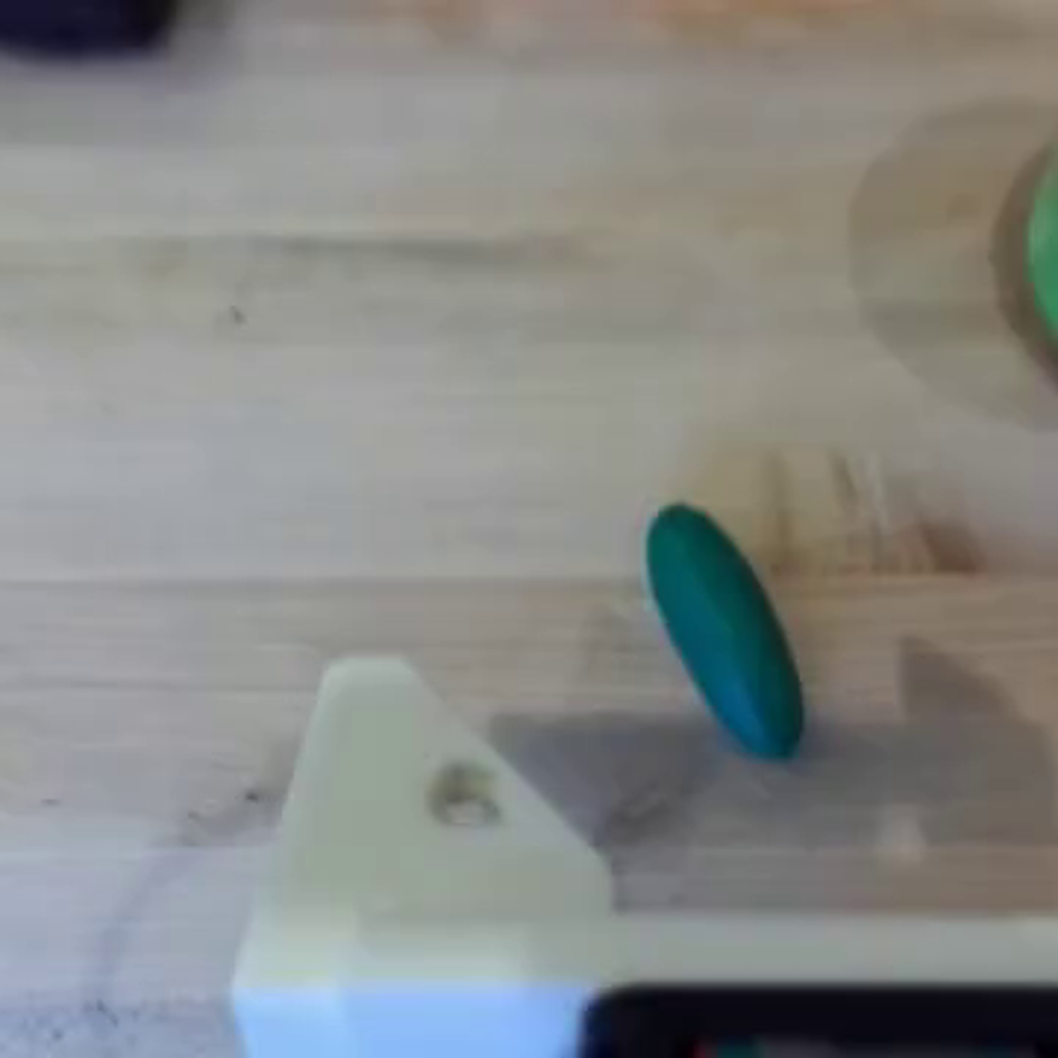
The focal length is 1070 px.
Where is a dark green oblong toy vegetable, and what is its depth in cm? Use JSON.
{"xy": [706, 589], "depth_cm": 34.0}
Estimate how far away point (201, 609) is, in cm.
37.3
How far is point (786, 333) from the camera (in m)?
0.397
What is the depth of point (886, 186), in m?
0.414
